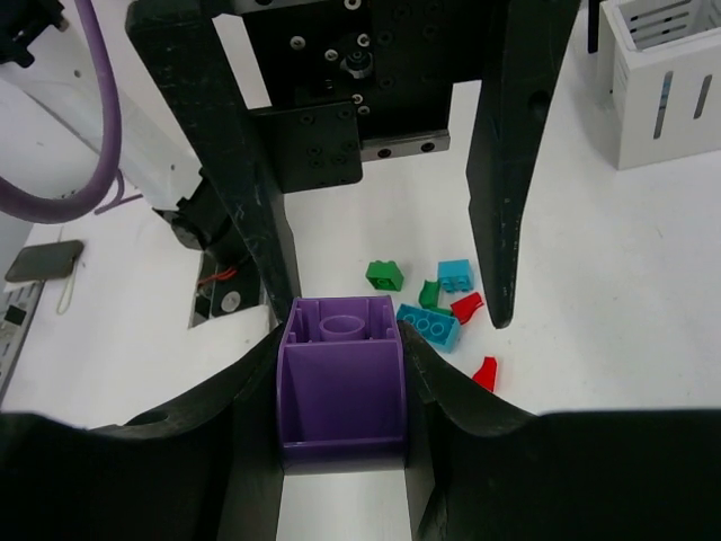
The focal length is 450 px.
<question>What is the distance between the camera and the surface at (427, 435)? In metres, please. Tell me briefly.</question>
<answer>The depth of the surface at (427, 435) is 0.075 metres.</answer>
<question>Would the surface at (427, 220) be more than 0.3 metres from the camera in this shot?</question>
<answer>Yes</answer>
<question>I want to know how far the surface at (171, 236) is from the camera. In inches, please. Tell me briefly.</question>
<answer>From the lens, the surface at (171, 236) is about 29.2 inches away.</answer>
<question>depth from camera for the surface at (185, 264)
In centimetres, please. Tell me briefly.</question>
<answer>Relative to the camera, the surface at (185, 264) sits at a depth of 68.8 centimetres.</answer>
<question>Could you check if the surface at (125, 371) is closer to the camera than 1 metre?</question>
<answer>Yes</answer>
